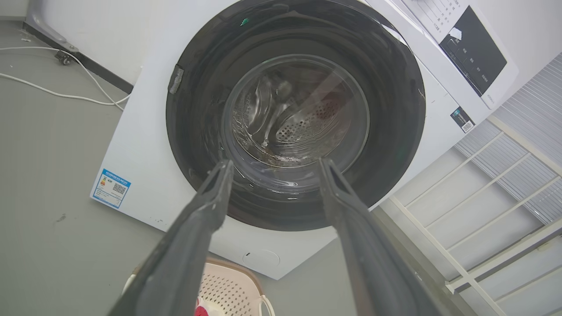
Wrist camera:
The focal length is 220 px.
Depth-wise, of the door at (294, 113) and the point at (459, 231), the nearer is the door at (294, 113).
In this image, the depth of the point at (91, 141) is roughly 69.1 cm.
The point at (85, 230) appears at a camera distance of 50.1 cm.
Seen from the camera, the point at (336, 68) lies at a depth of 39.8 cm.
